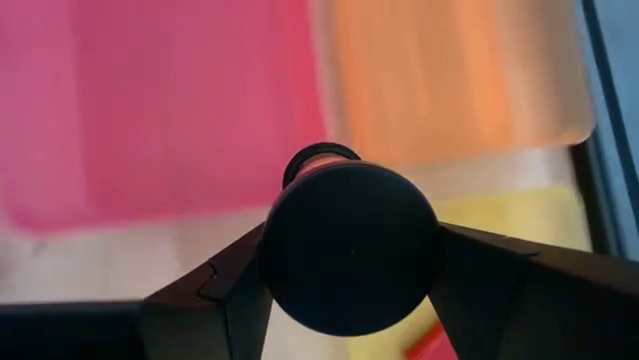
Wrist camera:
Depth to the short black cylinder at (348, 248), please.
I'd say 8.5 centimetres.

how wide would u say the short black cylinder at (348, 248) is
Around 4.7 centimetres across.

